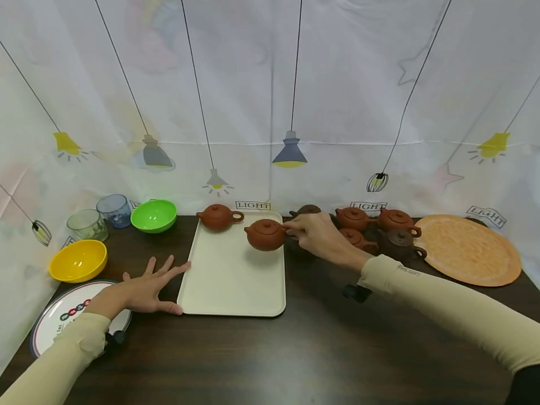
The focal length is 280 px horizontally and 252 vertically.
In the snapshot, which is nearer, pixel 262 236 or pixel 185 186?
pixel 262 236

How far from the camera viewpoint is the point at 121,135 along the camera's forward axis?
0.579 m

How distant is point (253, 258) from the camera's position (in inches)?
25.15

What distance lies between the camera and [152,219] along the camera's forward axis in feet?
2.359

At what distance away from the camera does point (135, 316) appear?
543mm

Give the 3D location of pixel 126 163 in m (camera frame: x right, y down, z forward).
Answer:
(-0.344, -0.103, 0.645)

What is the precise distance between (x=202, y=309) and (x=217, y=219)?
0.793 ft

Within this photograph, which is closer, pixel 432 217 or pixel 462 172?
pixel 462 172

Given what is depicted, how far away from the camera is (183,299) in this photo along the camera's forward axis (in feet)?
1.814

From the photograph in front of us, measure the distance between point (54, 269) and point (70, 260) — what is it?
0.035 m

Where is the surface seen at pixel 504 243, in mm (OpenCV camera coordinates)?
(527, 102, 652)

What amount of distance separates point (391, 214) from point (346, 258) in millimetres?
282

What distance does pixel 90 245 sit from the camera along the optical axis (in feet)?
2.067

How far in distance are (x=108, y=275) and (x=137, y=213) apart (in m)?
0.181

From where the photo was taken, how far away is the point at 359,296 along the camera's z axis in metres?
0.453

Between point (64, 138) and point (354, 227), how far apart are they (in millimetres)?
685

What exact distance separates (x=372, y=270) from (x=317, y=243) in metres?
0.097

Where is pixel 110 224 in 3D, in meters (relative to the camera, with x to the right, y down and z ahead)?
(-0.441, 0.068, 0.744)

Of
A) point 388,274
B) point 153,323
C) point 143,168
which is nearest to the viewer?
point 388,274

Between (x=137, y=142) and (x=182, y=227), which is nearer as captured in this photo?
(x=137, y=142)

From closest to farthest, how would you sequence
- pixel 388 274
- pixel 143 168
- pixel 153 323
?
pixel 388 274
pixel 153 323
pixel 143 168

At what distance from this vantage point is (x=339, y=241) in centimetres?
46.2

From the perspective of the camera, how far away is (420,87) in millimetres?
487
